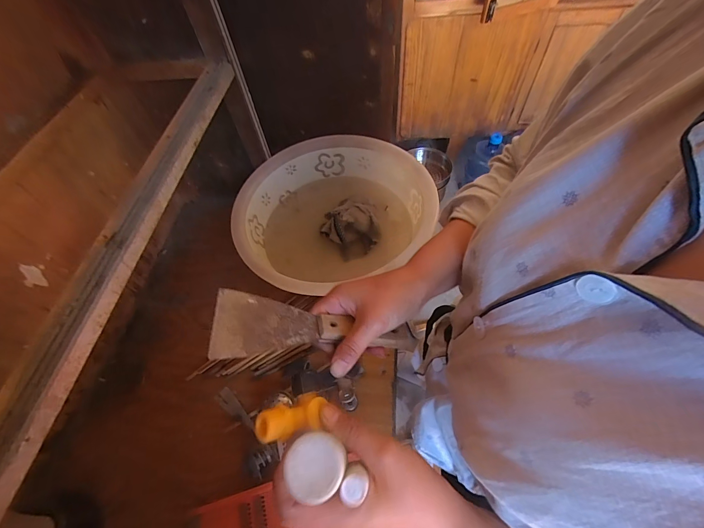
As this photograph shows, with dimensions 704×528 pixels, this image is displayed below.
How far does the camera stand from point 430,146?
191.4cm

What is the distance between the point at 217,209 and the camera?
837mm

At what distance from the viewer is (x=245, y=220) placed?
620mm

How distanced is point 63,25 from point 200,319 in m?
0.512

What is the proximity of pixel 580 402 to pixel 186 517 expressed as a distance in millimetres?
544

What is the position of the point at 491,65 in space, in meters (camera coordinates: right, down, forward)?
(0.659, -0.935, 1.512)

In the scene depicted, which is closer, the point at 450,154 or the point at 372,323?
the point at 372,323

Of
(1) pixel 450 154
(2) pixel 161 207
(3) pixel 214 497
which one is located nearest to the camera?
(2) pixel 161 207

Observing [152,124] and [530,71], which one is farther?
[530,71]

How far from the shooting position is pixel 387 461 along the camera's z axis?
0.229 metres

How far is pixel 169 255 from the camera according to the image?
0.733m

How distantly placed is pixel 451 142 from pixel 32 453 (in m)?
2.090

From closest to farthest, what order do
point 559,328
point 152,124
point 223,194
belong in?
point 559,328 < point 152,124 < point 223,194

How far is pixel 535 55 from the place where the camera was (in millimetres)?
1451

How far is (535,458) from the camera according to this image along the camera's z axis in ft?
0.577

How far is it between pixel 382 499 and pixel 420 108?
1.846 m

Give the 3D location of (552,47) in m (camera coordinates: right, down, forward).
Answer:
(0.885, -0.955, 1.414)

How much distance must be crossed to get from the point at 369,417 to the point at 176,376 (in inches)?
13.85

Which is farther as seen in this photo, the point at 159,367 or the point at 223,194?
the point at 223,194

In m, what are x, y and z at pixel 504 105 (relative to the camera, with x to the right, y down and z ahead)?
(0.812, -0.846, 1.708)

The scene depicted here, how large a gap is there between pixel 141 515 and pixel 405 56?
170.9 cm

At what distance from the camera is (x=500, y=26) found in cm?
131.9

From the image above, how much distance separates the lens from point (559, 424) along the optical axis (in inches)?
6.55
